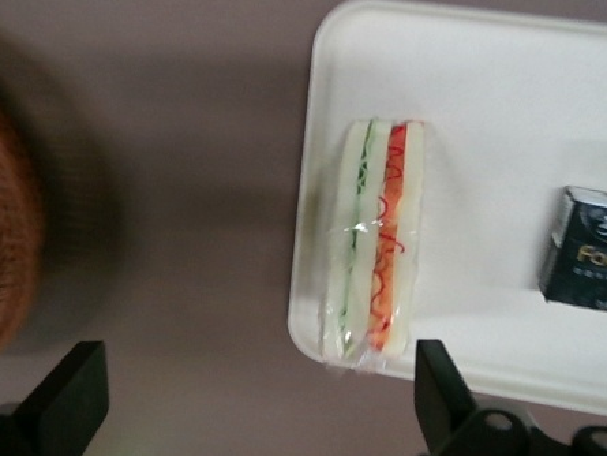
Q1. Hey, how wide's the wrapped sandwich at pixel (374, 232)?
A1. 2.0 inches.

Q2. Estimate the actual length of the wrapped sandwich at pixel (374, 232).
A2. 5.9 inches.

